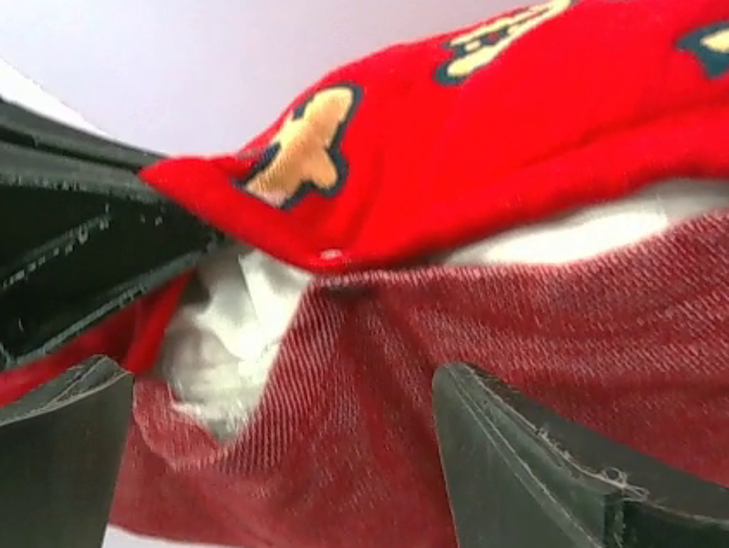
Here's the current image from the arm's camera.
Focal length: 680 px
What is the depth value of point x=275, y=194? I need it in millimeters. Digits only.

190

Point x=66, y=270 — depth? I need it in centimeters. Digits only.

17.7

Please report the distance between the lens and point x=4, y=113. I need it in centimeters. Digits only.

17.2

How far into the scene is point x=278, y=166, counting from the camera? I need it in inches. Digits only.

7.5

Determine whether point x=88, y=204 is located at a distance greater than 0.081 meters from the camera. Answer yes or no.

yes

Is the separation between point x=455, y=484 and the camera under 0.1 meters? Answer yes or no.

no

